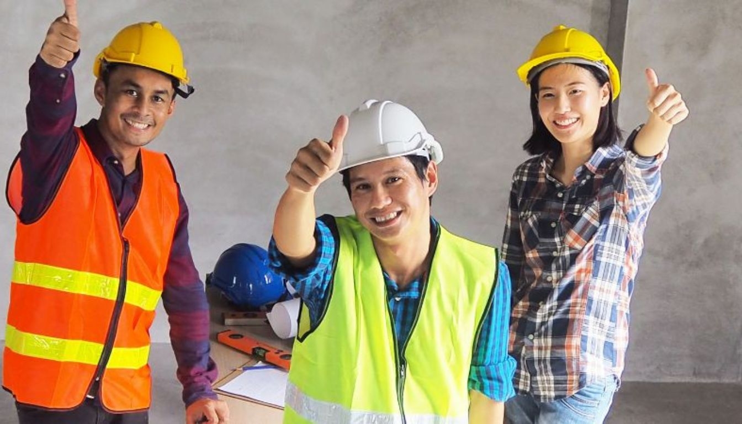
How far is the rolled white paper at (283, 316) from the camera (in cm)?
281.8
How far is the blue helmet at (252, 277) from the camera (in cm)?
308.2
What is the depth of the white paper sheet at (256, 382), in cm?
244.9
